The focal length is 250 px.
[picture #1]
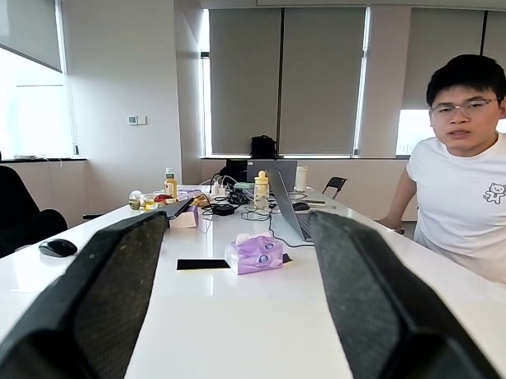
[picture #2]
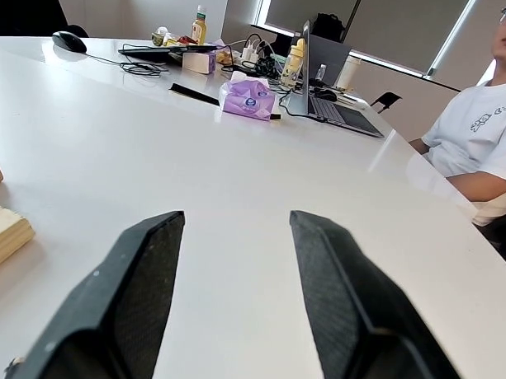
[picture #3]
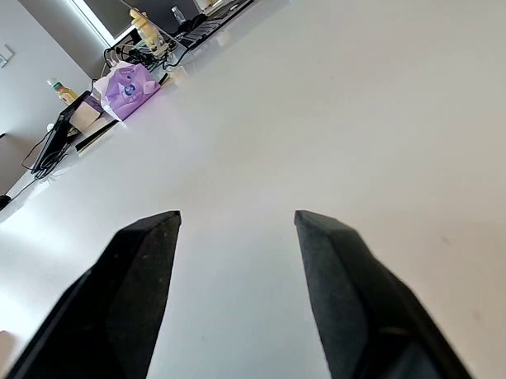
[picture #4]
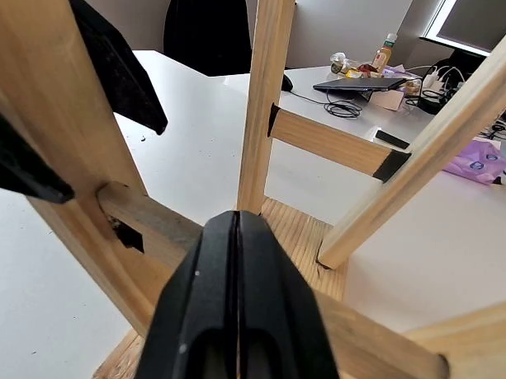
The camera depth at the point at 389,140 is 64cm.
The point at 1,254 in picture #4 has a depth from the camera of 21cm.
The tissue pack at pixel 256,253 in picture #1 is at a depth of 56cm.
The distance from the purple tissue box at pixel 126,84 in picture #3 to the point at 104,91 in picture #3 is 6cm.
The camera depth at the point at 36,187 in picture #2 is 23cm.
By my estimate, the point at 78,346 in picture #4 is 17cm from the camera.
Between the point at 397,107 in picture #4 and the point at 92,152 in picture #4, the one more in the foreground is the point at 92,152 in picture #4.
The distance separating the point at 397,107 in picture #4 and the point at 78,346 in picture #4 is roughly 101cm.
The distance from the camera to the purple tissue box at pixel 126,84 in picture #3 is 53cm.
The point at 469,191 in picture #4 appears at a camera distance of 52cm.
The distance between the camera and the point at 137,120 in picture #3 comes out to 48cm.
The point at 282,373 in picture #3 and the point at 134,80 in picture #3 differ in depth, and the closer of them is the point at 282,373 in picture #3.
